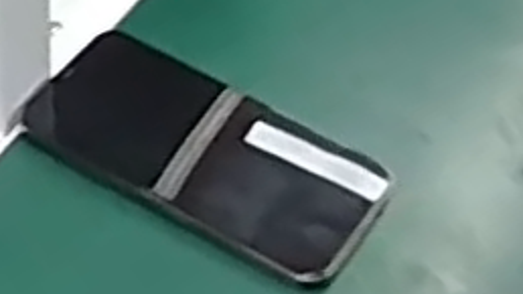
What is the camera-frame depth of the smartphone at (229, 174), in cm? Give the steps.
Edges: (53, 78), (363, 240)
Real size across the line of sight ~ 15.8 cm
Apparent size = sqrt((363 - 53)**2 + (240 - 78)**2) = 350 px
Focal length ~ 1290 px
Depth = focal length * real size / apparent size = 1290 * 15.8 / 350 = 58.2 cm
